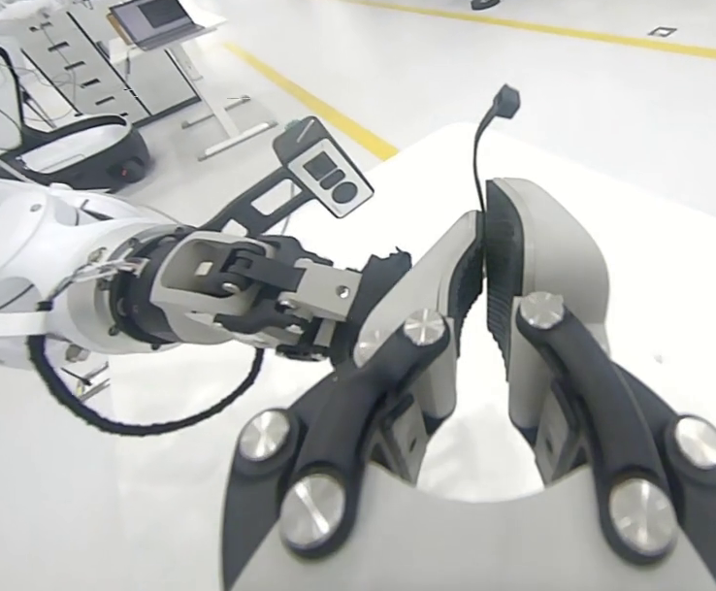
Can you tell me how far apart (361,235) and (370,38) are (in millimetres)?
3527

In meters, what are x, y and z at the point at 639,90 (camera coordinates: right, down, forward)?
(1.300, -0.944, 1.626)

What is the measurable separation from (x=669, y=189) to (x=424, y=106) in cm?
148.8

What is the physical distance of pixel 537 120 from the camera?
5.925 feet

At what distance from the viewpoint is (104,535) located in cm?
152.3

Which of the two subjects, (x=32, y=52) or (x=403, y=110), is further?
(x=32, y=52)

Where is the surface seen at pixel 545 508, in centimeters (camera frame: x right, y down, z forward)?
(2.7, 2.9, 6.2)

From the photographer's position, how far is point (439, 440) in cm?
38.6

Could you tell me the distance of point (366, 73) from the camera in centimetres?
296.3

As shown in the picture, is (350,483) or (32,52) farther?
(32,52)

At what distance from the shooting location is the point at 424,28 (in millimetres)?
3216

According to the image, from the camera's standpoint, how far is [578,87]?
1839mm

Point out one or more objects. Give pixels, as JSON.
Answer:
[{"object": "black zip tie", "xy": [505, 103]}]

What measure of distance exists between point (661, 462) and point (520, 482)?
30.3 centimetres

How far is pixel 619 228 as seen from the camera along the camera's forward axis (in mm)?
434

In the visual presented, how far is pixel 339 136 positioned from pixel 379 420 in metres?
2.575

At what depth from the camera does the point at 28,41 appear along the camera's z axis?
3222mm
